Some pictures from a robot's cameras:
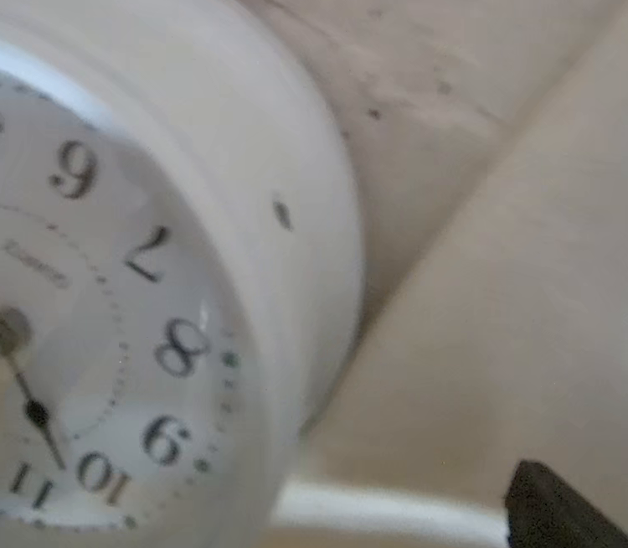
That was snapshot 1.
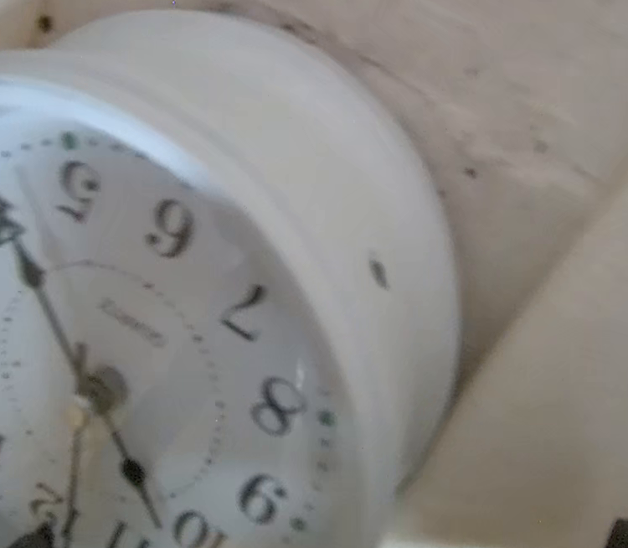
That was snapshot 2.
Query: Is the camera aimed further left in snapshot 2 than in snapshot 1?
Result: yes
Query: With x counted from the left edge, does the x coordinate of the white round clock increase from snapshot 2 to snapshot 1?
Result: no
